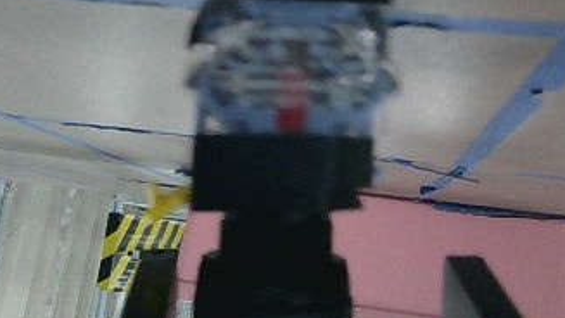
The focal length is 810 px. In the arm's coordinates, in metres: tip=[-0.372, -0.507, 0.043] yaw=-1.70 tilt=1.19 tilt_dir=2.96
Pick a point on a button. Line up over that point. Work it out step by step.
Button: pixel (282, 196)
Spot straight below the gripper: (344, 16)
Offset right in the picture ≈ -0.008 m
Offset up in the picture ≈ 0.016 m (measured in the arm's xy plane; from this camera angle, the point appears below the landing spot)
Picture right, in the arm's axes = (cos(yaw), sin(yaw)) = (cos(-1.70), sin(-1.70)) = (-0.129, -0.992)
Picture up, in the arm's axes = (-sin(yaw), cos(yaw)) = (0.992, -0.129)
Move = offset right × picture right + offset up × picture up = -0.008 × (-0.129, -0.992) + 0.016 × (0.992, -0.129) = (0.017, 0.006) m
New position = tip + move = (-0.372, -0.507) + (0.017, 0.006) = (-0.355, -0.501) m
Length of the move = √(0.017² + 0.006²) = 0.018 m
Lined up before the move (within 0.02 m)? 0.018 < 0.02, so yes
